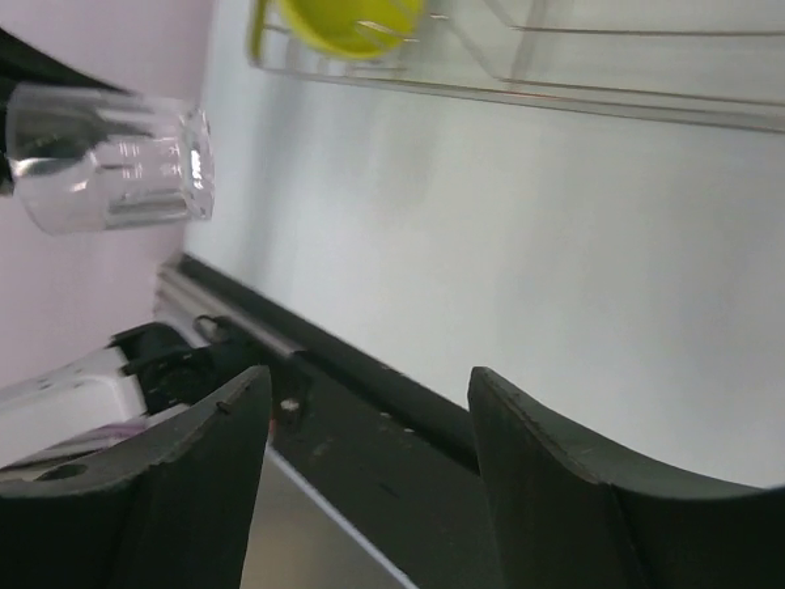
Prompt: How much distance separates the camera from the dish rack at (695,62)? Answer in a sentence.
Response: The dish rack at (695,62) sits about 27.1 cm away.

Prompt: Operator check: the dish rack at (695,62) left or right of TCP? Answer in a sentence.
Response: I'd say right.

